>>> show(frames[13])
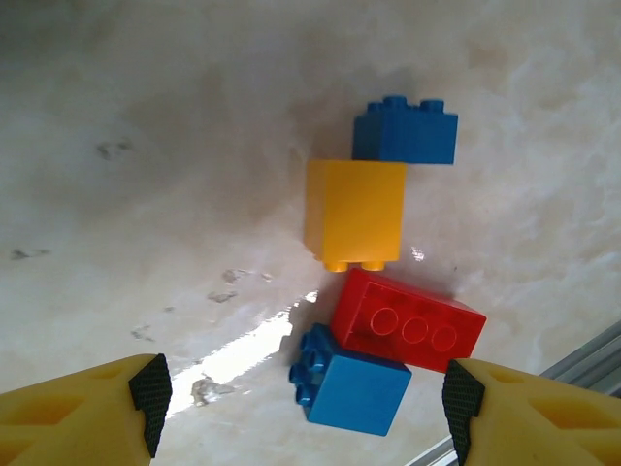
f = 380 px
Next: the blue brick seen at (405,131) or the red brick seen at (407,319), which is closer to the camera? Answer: The blue brick
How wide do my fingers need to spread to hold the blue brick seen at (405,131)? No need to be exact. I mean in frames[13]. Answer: 2 centimeters
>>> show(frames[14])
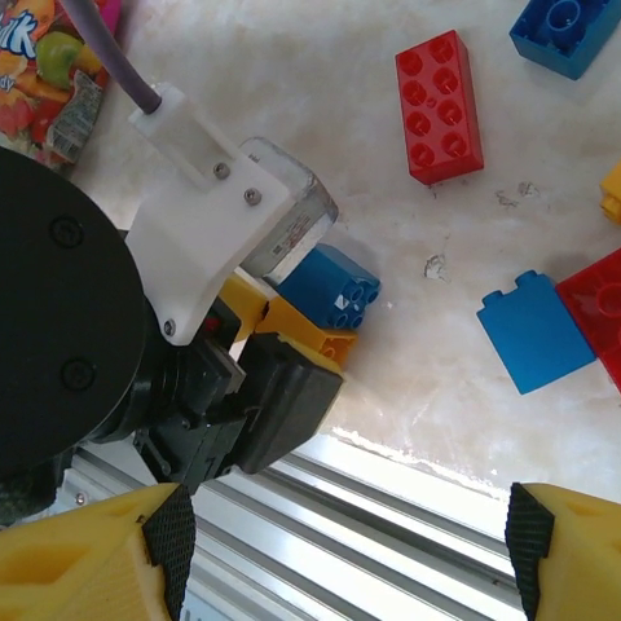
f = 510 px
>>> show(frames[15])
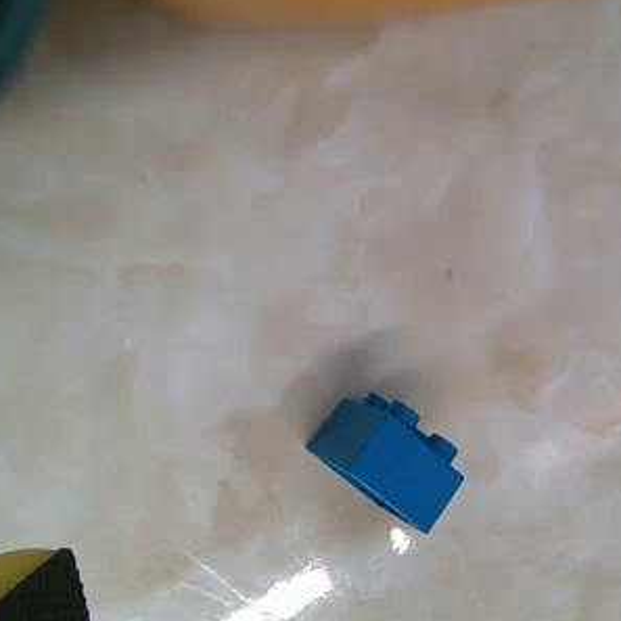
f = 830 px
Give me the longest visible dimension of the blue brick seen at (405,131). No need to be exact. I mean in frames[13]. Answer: 4 centimeters
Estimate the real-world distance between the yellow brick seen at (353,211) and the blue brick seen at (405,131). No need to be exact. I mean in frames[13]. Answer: 4 centimeters
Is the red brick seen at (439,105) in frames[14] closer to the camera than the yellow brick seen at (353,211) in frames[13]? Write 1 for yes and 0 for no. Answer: 0
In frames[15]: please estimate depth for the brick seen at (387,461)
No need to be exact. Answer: 22 centimeters
